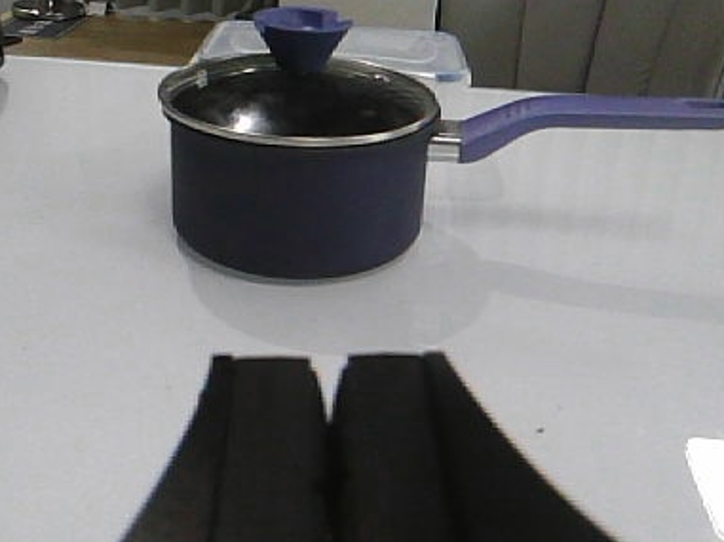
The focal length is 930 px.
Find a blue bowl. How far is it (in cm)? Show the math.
Pixel: (303, 37)
Edges: (265, 39), (341, 39)
Size in pixels = 341 - 265 = 76 px
Real size ≈ 4.6 cm
Depth = focal length * real size / size in pixels = 930 * 4.6 / 76 = 56.3 cm
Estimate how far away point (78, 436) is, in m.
0.410
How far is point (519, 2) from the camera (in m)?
1.642
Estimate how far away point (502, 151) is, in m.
0.767
